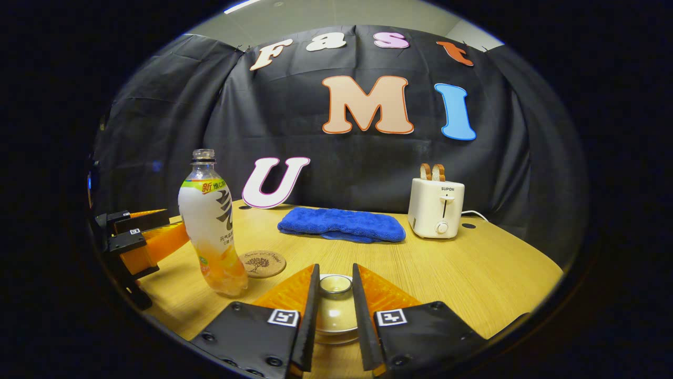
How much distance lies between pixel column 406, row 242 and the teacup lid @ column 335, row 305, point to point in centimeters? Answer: About 34.2 centimetres
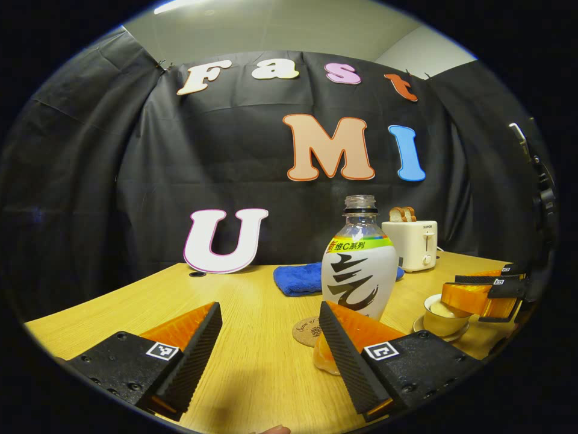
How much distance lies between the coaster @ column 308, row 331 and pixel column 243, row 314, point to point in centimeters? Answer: About 12.3 centimetres
